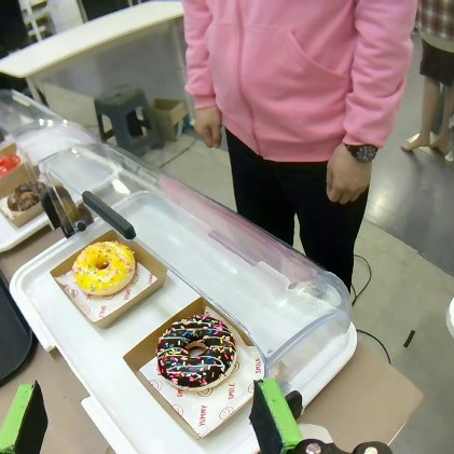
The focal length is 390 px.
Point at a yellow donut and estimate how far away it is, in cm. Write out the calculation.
Position in the image: (104, 266)
Edge pixels: (75, 275), (134, 260)
Apparent size = √((134 - 75)² + (275 - 260)²) = 61 px
Actual size ≈ 9.1 cm
Distance from the camera = focal length × actual size / apparent size = 390 × 9.1 / 61 = 58.2 cm
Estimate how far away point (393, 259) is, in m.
1.576
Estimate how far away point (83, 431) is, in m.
0.439
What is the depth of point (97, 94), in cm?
351.7
